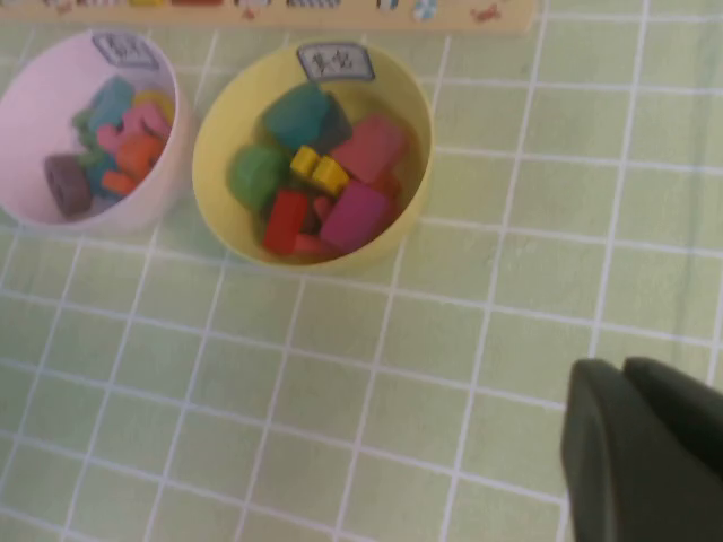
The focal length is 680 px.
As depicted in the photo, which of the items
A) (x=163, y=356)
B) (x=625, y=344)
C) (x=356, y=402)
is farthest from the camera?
(x=163, y=356)

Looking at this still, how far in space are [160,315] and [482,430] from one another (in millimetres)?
183

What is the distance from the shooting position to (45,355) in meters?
0.39

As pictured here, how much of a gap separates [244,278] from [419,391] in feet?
0.37

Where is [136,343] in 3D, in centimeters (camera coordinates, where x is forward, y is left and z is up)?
(37.6, 11.8, -3.6)

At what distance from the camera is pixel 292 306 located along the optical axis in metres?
0.35

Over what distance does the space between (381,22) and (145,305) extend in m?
0.20

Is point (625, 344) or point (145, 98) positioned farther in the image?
point (145, 98)

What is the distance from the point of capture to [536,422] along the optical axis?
0.991ft

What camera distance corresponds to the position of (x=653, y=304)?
0.981ft

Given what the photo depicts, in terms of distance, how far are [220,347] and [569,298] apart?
0.580 feet

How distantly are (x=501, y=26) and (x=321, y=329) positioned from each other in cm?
18.2

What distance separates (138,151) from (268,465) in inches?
7.06

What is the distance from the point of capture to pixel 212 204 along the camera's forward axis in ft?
1.11

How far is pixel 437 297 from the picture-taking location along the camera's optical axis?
0.33 meters

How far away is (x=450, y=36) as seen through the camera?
0.36 m

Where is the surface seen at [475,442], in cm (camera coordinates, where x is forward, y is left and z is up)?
(30.8, -5.5, -7.4)

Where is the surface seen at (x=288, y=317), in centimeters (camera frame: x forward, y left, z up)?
(35.1, 3.3, -2.0)

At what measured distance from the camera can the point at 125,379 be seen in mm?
372

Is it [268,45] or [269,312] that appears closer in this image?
[269,312]

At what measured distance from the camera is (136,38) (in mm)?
376

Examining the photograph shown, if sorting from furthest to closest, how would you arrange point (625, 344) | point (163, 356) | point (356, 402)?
point (163, 356) > point (356, 402) > point (625, 344)

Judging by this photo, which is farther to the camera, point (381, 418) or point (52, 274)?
point (52, 274)
